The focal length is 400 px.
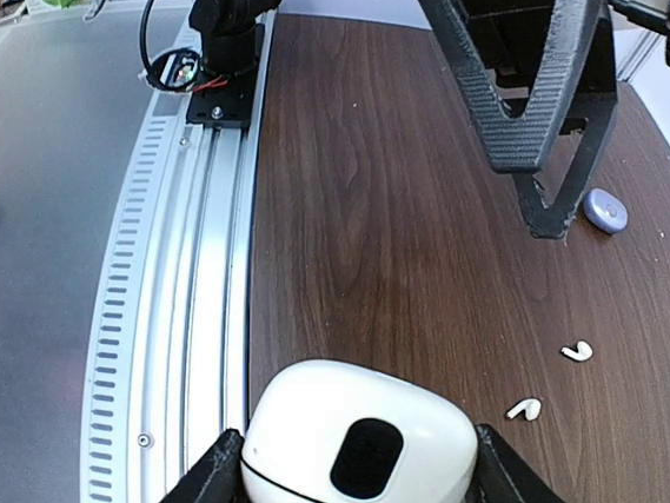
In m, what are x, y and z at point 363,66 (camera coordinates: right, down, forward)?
(0.035, -0.233, 0.467)

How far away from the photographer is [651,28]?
0.106m

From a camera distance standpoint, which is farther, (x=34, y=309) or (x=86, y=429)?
(x=34, y=309)

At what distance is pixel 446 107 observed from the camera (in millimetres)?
452

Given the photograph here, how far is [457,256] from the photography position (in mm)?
356

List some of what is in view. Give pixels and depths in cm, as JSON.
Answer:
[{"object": "white charging case", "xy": [362, 429], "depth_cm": 7.6}, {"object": "aluminium rail", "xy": [191, 264], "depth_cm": 31.5}]

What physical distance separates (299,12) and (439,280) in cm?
46.8

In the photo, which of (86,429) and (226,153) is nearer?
(86,429)

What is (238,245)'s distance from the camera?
12.96 inches

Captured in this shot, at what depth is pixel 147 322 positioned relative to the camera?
287mm

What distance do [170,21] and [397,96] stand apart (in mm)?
342

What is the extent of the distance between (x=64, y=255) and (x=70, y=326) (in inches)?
2.67

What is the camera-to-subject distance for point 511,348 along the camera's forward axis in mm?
321

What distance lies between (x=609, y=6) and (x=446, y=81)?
1.266 ft

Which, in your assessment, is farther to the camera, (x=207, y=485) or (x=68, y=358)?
(x=68, y=358)

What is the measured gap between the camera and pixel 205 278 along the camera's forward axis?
31.1 cm

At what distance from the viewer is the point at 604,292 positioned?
1.187ft

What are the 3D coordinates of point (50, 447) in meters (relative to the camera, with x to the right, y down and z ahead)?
(-0.219, 0.151, 0.228)
